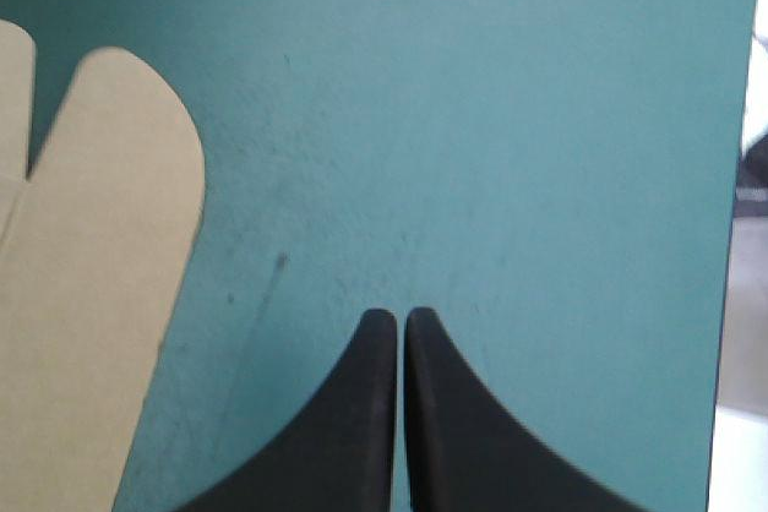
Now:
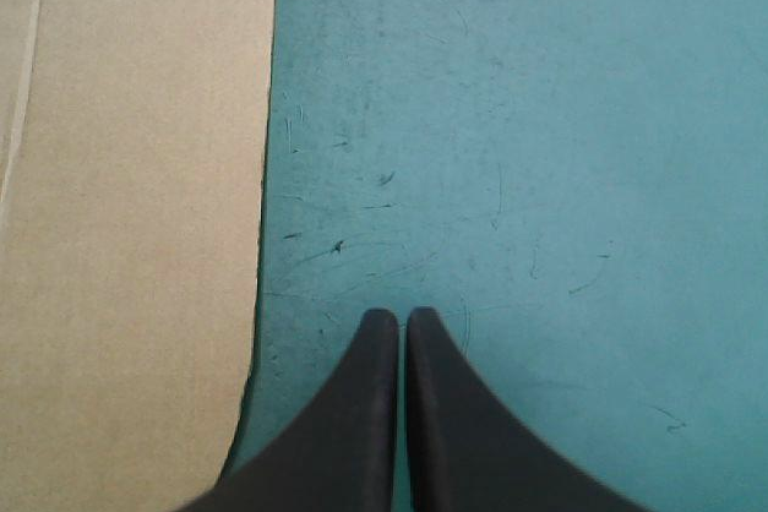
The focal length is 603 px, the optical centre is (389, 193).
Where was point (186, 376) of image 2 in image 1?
out of view
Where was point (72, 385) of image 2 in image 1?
out of view
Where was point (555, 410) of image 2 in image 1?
out of view
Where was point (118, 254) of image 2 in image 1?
out of view
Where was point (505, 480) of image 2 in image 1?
on the gripper
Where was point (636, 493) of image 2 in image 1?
out of view
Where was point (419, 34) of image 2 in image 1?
hidden
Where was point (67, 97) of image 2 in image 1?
out of view
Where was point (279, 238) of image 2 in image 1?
out of view
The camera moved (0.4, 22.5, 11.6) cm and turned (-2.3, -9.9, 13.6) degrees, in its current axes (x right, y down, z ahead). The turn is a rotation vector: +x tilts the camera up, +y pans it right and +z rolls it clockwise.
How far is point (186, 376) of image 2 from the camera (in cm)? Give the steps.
Same point in image 1: out of view, so can't triangulate
Depth by eye ≈ 22.0 cm
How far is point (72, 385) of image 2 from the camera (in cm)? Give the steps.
Same point in image 1: out of view, so can't triangulate
Depth by eye ≈ 21.9 cm
